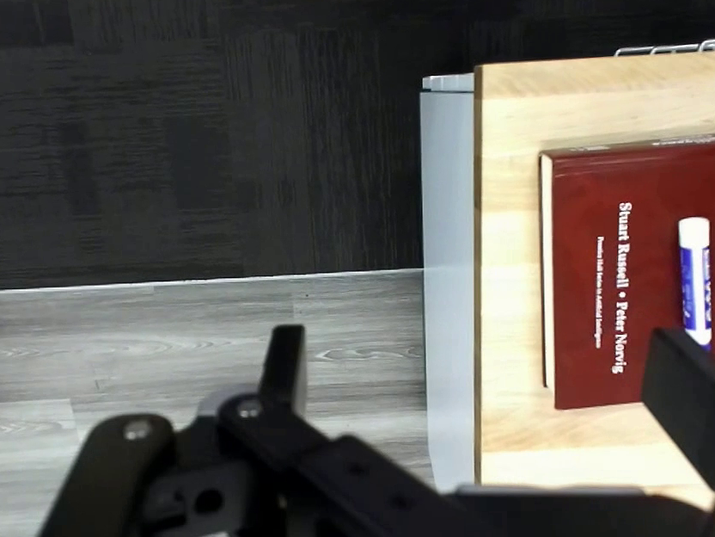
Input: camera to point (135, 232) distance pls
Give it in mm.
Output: I'd estimate 1396 mm.
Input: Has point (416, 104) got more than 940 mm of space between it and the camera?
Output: yes
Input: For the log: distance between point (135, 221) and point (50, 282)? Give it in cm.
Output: Somewhere around 25.0 cm.
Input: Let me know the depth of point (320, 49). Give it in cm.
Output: 130.7 cm or so.
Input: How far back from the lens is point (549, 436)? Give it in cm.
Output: It's about 54.5 cm away.
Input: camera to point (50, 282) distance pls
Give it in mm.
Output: 1427 mm from the camera.
